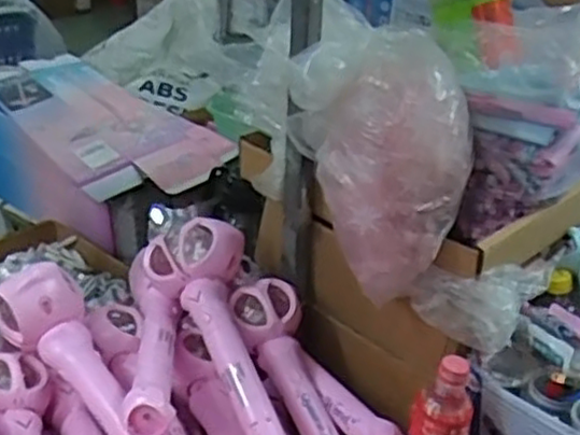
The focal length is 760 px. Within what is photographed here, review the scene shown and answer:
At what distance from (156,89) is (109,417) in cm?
126.8

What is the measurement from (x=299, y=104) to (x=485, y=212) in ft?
0.76

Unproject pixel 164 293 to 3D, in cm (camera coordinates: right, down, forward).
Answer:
(-14.4, 8.7, 87.8)

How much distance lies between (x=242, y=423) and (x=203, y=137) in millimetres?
582

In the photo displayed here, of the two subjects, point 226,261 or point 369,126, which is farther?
point 226,261

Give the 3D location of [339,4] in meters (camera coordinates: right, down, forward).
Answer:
(0.053, -0.225, 0.809)

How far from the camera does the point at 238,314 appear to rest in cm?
86.3

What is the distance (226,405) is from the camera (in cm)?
82.8

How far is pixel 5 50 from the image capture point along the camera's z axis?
2.23 metres

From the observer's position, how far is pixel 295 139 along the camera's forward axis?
0.82 meters

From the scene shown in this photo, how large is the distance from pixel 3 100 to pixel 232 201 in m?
0.52

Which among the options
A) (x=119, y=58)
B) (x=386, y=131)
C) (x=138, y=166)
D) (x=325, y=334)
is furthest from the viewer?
(x=119, y=58)

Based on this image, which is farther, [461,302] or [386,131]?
[461,302]

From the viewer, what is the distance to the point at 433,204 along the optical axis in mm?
740

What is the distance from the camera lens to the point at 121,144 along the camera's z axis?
123.1cm

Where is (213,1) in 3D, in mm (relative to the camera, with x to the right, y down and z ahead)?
(-188, -532, 1890)

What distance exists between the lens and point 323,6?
2.593 ft

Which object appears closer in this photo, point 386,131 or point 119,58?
point 386,131

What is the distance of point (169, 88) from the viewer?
1898 mm

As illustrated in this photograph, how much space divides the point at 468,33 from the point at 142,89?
127.6cm

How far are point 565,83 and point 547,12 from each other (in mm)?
149

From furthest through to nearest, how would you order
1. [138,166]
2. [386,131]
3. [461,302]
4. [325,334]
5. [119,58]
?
[119,58] → [138,166] → [325,334] → [461,302] → [386,131]

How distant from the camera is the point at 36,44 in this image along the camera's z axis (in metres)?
2.32
